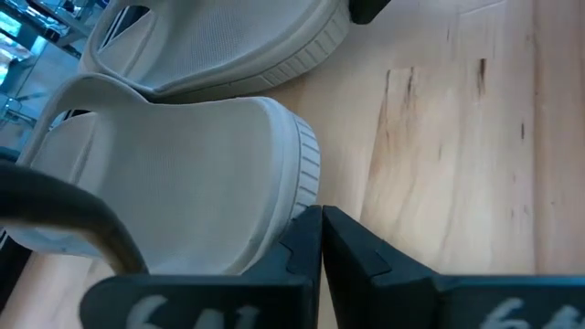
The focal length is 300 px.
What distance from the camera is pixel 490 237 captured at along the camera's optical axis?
3.67 inches

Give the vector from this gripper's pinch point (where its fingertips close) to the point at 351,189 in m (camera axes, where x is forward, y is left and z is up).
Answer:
(0.015, -0.014, 0.010)

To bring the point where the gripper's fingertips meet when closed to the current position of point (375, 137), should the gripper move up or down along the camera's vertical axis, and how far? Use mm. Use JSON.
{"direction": "up", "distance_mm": 32}

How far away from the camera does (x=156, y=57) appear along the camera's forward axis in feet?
0.635

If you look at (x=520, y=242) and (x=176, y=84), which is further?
(x=176, y=84)

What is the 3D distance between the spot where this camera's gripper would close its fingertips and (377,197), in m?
0.025

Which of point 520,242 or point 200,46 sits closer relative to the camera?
point 520,242

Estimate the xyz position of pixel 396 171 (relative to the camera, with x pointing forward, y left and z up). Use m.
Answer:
(0.118, -0.041, -0.002)

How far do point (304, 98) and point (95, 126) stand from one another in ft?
0.415

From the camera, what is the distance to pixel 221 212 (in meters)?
0.112

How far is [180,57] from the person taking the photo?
0.179m

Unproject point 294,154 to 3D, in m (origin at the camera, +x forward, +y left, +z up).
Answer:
(0.106, 0.000, 0.004)

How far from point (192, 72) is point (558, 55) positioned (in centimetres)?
16.2

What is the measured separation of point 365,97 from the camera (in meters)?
0.140

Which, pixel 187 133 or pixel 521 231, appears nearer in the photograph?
pixel 521 231

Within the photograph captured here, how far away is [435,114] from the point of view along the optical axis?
0.118 m

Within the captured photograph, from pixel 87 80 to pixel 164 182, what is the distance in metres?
0.086

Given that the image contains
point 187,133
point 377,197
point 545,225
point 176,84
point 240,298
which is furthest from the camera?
point 176,84

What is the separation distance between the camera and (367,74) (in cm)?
14.4

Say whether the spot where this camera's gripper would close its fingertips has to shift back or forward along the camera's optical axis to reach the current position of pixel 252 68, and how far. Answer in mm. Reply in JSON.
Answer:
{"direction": "forward", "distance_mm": 32}

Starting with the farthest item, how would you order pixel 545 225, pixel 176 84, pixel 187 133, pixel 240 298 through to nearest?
pixel 176 84 → pixel 187 133 → pixel 545 225 → pixel 240 298

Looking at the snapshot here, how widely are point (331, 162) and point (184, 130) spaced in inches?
2.82

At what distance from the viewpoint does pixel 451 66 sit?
0.123 meters

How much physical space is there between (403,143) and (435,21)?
0.208 feet

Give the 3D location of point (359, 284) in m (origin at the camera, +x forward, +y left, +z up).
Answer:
(0.063, -0.014, -0.025)

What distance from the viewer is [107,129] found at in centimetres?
17.2

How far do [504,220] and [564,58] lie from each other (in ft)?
0.205
